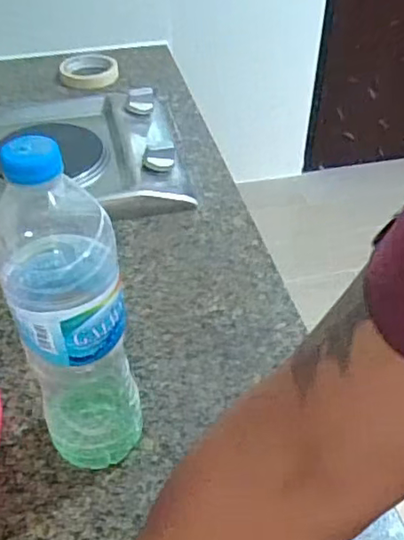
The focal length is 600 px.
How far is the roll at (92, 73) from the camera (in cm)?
99.8
